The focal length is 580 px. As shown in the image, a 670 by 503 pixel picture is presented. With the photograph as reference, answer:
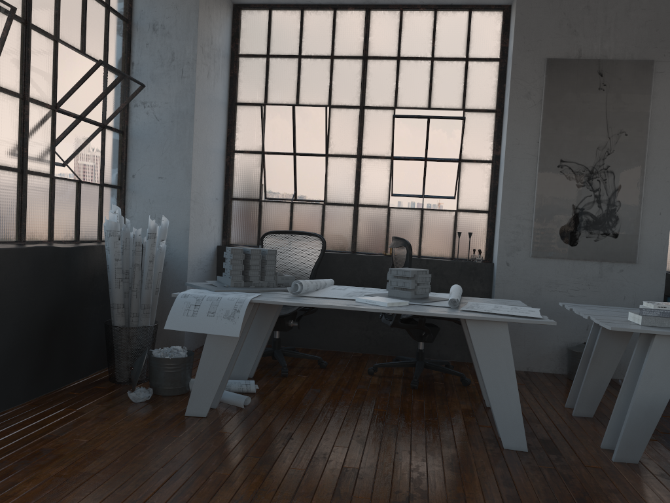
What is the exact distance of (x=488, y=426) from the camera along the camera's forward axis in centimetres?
341

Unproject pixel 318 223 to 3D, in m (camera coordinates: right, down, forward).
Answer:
(-0.15, -0.42, 5.47)

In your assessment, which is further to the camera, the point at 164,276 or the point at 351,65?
the point at 351,65

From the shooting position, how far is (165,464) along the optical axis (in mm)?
2621

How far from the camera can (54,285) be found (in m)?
3.56

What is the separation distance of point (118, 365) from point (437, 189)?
327cm

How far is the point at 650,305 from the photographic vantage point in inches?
121

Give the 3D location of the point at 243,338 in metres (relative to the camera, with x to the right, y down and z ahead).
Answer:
(-0.53, 0.41, 3.38)

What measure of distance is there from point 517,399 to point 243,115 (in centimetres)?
375

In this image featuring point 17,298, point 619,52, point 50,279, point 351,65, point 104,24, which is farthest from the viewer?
point 351,65

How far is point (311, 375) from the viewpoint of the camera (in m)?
4.37

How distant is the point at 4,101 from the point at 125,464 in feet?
7.46

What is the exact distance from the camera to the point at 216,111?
5214mm

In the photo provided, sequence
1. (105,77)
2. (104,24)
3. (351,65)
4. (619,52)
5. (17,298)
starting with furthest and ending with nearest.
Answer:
1. (351,65)
2. (619,52)
3. (104,24)
4. (105,77)
5. (17,298)

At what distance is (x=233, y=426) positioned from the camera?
3170 millimetres

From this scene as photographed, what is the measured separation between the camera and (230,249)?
11.8 ft

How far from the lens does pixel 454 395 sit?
406cm

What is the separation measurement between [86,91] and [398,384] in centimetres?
301

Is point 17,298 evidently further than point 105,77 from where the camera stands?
No

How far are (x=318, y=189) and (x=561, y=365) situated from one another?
2689 millimetres

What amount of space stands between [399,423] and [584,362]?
55.6 inches

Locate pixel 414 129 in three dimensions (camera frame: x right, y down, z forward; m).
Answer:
(0.70, -1.21, 5.08)
